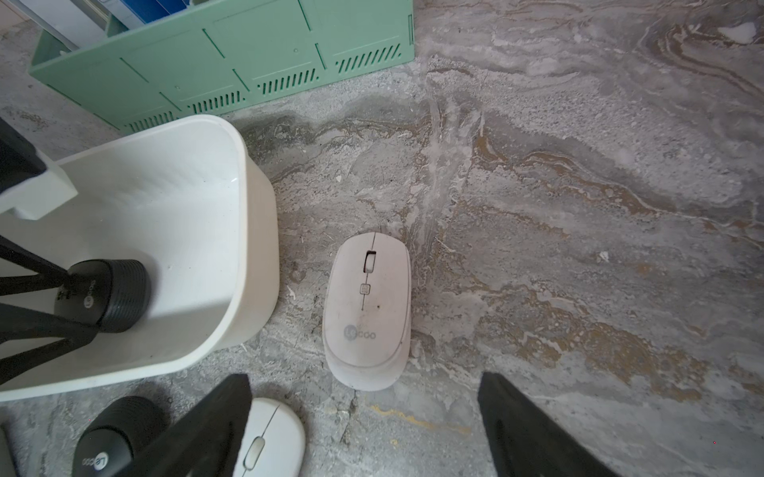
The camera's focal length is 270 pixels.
Question: What distance is the white mouse @ (367, 305) from the camera at?
Answer: 17.4cm

